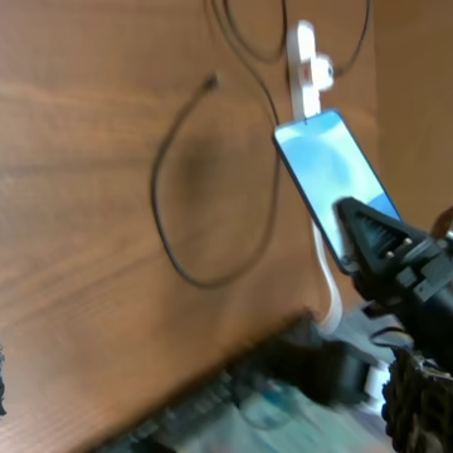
Relative to the jaws, the side-to-side position of the phone is 123 millimetres right.
Along where the gripper points, the separation between its tips and the phone is 315 millimetres.
